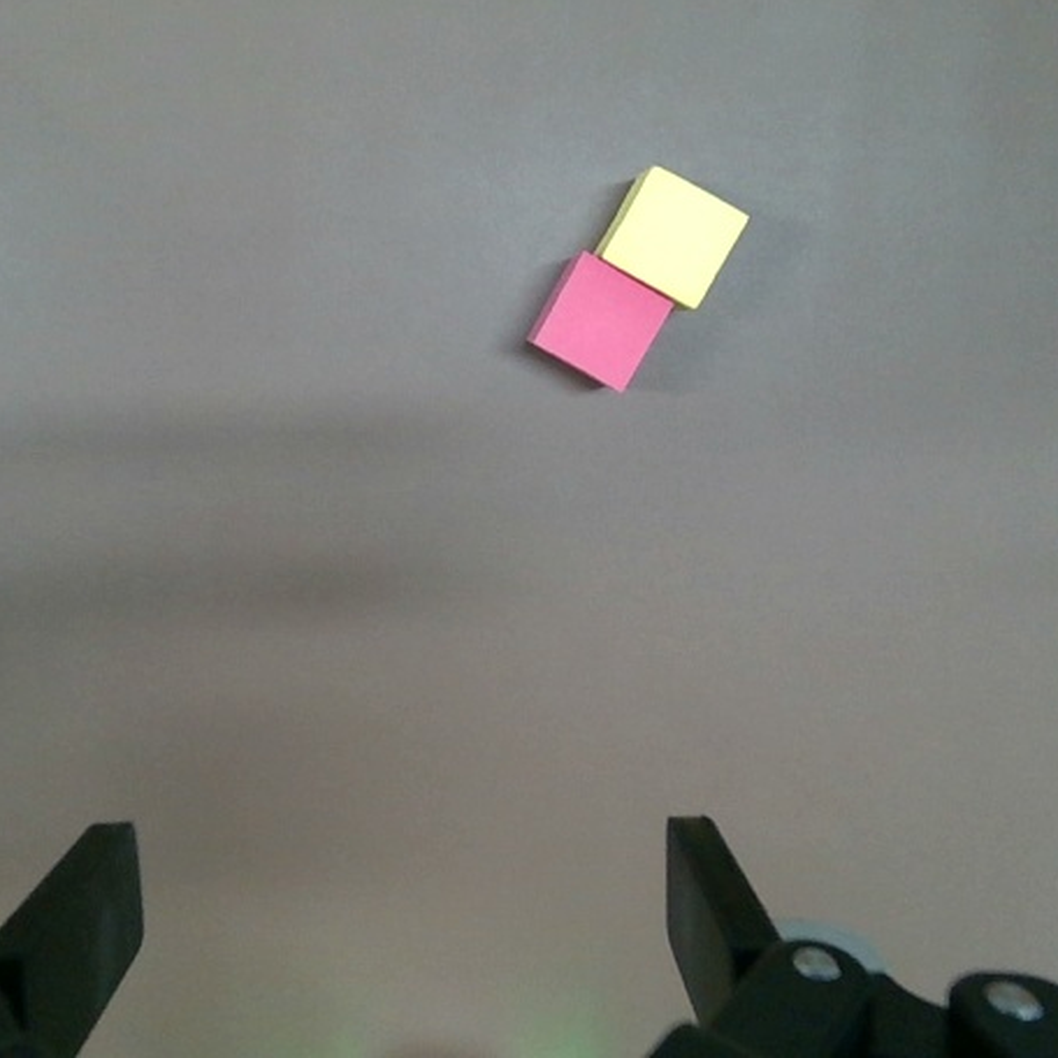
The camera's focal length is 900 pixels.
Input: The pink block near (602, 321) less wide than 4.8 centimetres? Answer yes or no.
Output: No
